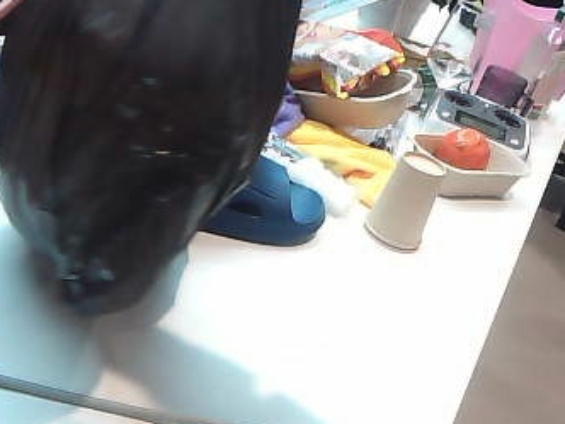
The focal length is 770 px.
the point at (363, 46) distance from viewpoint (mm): 1049
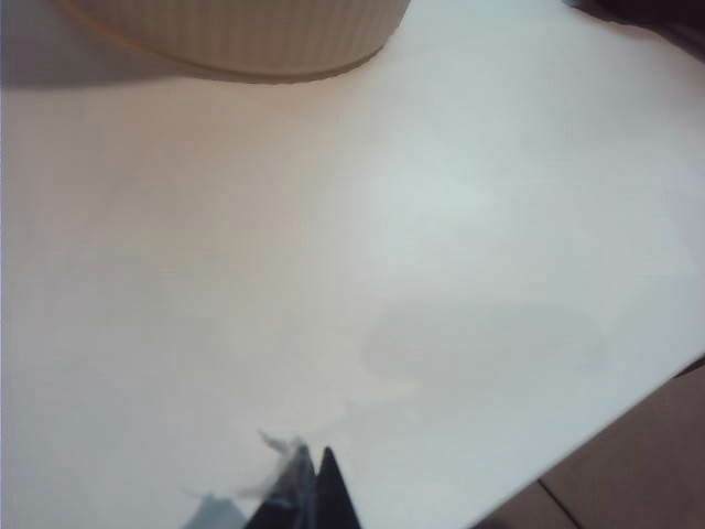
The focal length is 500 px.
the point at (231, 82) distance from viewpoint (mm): 222
